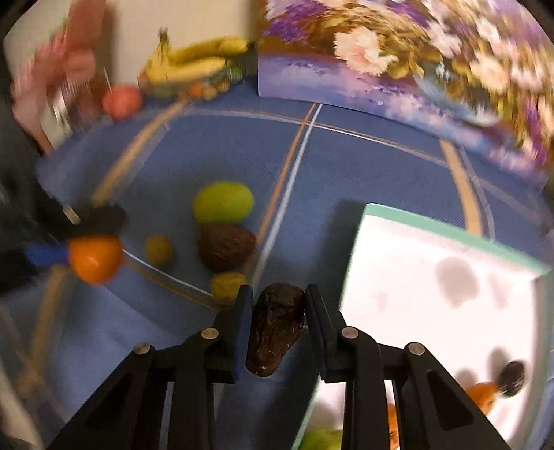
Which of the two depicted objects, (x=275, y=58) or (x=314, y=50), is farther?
(x=275, y=58)

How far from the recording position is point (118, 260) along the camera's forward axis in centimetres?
9.9

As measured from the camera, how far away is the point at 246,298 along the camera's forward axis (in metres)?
0.106

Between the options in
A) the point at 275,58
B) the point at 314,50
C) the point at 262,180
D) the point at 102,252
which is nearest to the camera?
the point at 102,252

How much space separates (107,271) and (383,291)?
185 mm

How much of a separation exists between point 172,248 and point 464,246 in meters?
0.262

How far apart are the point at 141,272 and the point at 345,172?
0.216m

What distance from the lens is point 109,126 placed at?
32.6 centimetres

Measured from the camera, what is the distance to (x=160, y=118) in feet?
0.999

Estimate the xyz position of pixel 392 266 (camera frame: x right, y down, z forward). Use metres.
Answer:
(0.094, 0.033, 0.163)

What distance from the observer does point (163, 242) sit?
166 mm

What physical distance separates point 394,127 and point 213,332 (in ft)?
1.060

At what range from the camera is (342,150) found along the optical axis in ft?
0.766

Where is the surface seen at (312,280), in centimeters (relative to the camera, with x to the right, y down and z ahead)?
(2.7, 4.2, 16.4)

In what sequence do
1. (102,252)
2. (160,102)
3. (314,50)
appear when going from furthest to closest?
(160,102) → (314,50) → (102,252)

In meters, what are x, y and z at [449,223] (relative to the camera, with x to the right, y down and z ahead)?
(0.172, -0.003, 0.176)

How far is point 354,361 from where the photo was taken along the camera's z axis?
0.063 m

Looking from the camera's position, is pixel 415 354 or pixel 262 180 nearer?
pixel 415 354

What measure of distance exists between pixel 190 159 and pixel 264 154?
0.086 m

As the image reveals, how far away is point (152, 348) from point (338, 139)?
26.1 cm

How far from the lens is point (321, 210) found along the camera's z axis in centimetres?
19.4

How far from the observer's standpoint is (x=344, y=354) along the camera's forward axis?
0.069 meters
